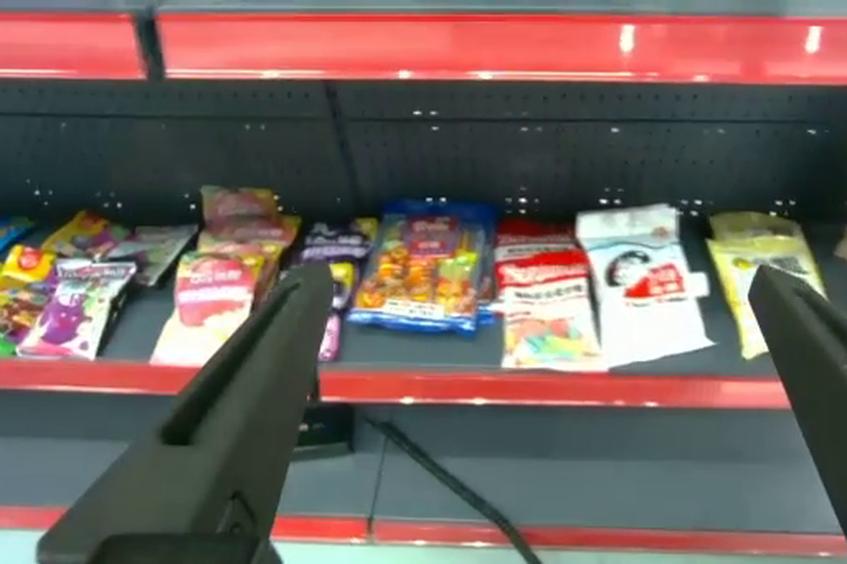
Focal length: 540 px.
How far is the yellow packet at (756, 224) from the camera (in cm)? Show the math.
Real size: about 13.1 cm
Opposite edges: (710, 226), (798, 224)
Size in the image = sqrt((798 - 710)^2 + (226 - 224)^2) = 88 px
Distance = focal length * real size / size in the image = 540 * 13.1 / 88 = 80.4 cm
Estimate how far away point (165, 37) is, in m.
0.355
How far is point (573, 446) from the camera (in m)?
0.992
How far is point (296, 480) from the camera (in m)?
0.942
